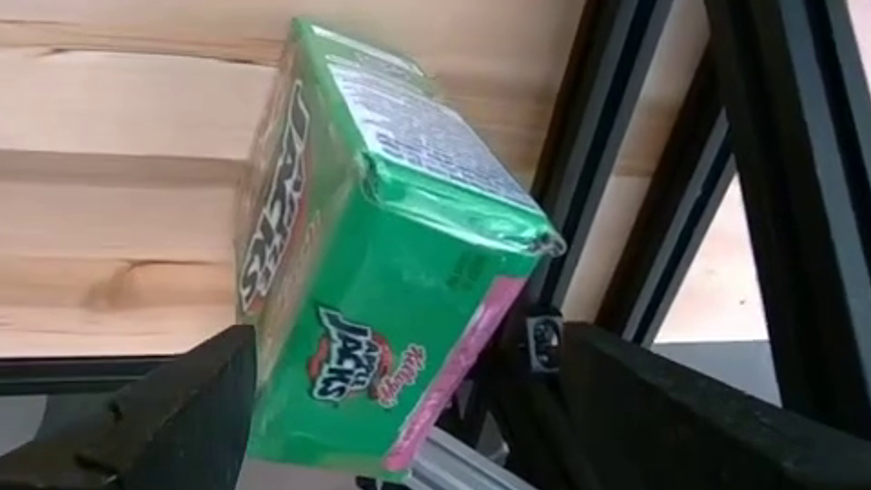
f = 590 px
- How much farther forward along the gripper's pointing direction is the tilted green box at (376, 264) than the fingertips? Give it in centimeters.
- The tilted green box at (376, 264) is 0.7cm ahead.
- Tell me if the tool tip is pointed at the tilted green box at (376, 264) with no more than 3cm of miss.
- yep
